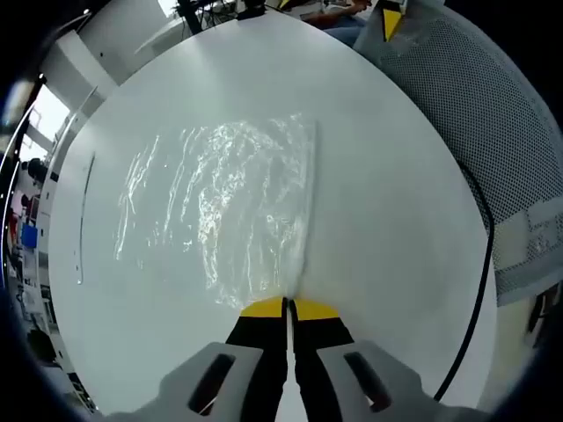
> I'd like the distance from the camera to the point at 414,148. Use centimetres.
14.9 centimetres
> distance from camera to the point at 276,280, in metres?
0.134 metres
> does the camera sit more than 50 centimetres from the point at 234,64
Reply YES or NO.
NO
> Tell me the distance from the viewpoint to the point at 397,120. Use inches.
6.3 inches
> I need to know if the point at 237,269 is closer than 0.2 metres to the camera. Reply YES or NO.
YES
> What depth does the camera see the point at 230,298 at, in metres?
0.134 metres
